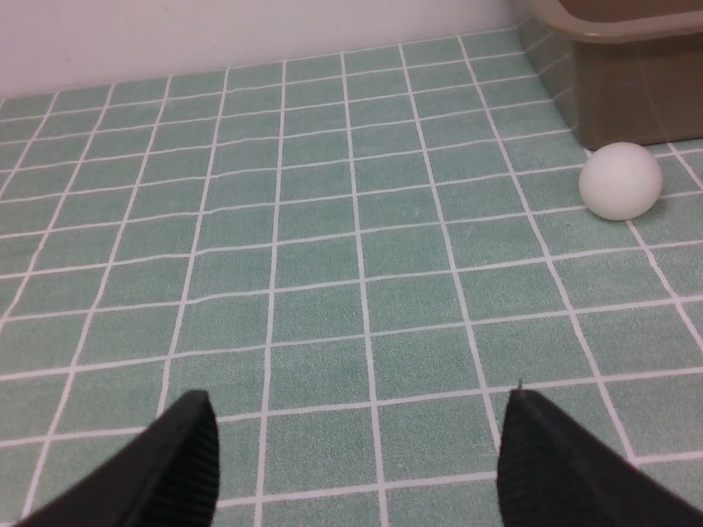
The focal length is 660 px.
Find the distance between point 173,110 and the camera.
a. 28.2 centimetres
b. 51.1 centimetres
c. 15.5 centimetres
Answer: b
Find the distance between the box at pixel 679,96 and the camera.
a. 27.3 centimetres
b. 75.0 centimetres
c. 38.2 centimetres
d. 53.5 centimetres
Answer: c
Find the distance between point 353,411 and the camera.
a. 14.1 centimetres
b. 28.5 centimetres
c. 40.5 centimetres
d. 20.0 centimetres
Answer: b
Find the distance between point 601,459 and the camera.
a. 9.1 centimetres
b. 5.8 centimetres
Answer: a
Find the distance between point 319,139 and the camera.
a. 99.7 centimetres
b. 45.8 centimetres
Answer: b
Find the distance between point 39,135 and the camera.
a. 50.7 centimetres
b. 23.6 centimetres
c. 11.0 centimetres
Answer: a
